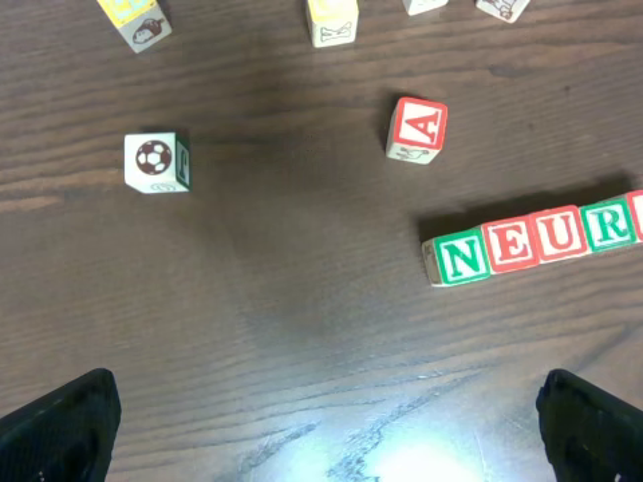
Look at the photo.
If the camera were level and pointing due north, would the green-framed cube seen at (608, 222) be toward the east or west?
east
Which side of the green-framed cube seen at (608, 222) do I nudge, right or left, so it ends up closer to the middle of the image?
right
